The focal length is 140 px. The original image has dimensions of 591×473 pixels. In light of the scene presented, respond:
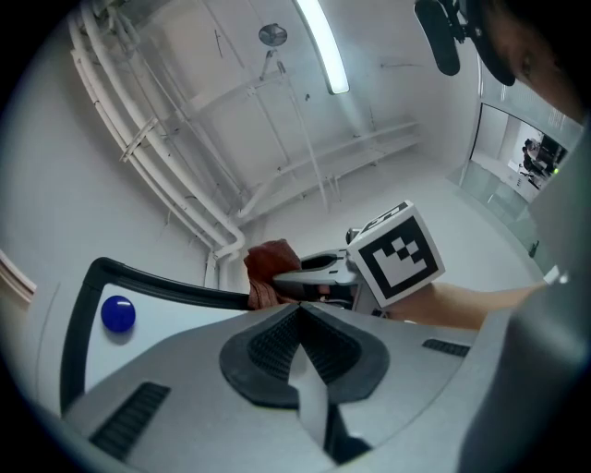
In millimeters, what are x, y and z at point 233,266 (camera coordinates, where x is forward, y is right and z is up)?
(1807, -857, -417)

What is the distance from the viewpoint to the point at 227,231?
1.576 meters

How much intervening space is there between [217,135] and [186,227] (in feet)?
3.808

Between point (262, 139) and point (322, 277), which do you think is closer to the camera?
point (322, 277)

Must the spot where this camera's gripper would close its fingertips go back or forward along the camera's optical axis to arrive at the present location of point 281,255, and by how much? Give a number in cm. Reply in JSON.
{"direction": "forward", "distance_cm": 8.7}

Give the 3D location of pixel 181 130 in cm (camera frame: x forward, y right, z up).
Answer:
(111.5, -132.3, 122.8)

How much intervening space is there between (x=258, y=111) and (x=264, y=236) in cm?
162.9

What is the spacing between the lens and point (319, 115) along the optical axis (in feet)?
4.868

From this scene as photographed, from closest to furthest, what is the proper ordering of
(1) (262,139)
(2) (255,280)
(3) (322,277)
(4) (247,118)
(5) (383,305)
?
(5) (383,305) < (3) (322,277) < (2) (255,280) < (4) (247,118) < (1) (262,139)

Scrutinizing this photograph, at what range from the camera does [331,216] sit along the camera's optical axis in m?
1.751

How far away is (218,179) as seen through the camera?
170.9 cm

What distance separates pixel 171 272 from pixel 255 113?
187.9 cm

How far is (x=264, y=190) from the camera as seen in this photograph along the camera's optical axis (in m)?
1.622

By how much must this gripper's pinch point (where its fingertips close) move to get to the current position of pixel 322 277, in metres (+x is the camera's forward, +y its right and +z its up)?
(0.037, 0.022, 0.008)

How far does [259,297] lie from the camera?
0.169 metres

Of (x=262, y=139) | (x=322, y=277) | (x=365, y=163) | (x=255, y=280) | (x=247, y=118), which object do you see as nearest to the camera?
(x=322, y=277)

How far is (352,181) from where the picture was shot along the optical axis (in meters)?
2.025

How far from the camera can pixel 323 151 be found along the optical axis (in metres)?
1.648

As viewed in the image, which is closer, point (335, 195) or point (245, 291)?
point (245, 291)

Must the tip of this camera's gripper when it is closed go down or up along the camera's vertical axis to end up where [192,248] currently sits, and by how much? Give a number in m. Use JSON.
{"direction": "down", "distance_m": 0.065}

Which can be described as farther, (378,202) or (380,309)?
(378,202)

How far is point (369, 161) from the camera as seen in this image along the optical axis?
1.751m

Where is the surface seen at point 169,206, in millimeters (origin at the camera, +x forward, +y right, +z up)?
(968, -1106, 262)

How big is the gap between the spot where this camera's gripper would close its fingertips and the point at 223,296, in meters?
0.094

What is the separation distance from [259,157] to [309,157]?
0.670 m

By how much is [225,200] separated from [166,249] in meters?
1.199

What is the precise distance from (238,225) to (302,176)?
1.185 meters
